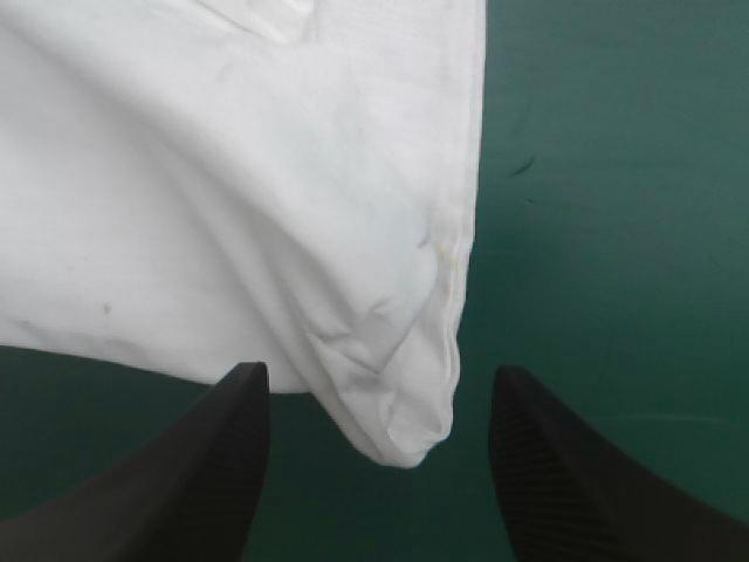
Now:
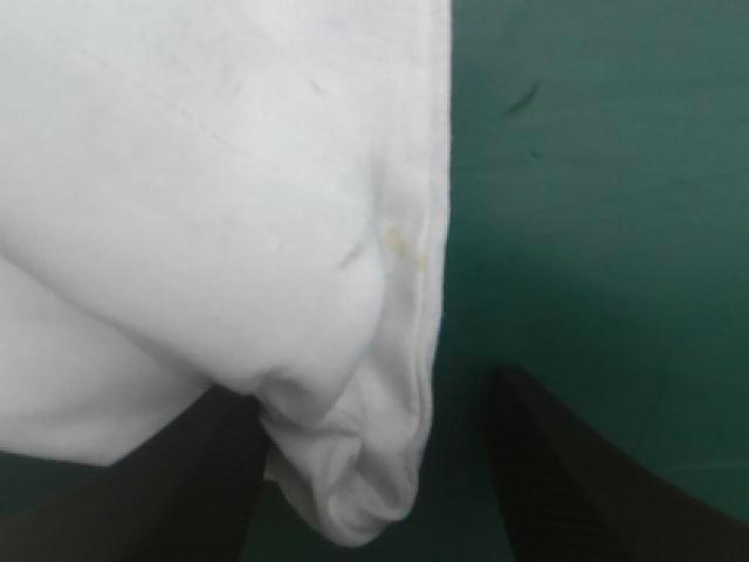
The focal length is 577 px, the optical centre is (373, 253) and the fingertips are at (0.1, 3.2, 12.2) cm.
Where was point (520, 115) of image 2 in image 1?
[521, 176]
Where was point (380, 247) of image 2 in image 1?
[433, 247]
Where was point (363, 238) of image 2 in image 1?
[427, 236]
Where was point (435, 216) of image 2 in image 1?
[465, 235]
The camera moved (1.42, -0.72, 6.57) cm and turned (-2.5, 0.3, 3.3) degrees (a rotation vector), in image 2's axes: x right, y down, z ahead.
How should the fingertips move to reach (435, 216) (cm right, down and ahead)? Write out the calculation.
Match in image 1: (465, 235)
Lens distortion: small
Corrected for the turn = (465, 235) rotated by (2.5, -0.3, -3.3) degrees = (460, 205)
Disparity in x = 460 - 435 = 25 px
Pixels from centre = 460 - 373 = 87 px
Depth = (focal length * move right - pixels from centre * move ahead) / disparity = (577 * 1.42 - 87 * 6.57) / 25 = (819.34 - 571.59) / 25 = 247.75 / 25 = 9.9 cm
Right of the camera = (x - centre x) * depth / focal length = (435 - 373) * 9.9 / 577 = 1.1 cm
Down from the camera = (y - centre y) * depth / focal length = (216 - 253) * 9.9 / 577 = -0.6 cm
From the fingertips = (right, down, depth) - fingertips = (1.1, -0.6, 9.9) - (0.1, 3.2, 12.2) = (1.0, -3.8, -2.3) cm
Between the fingers? no
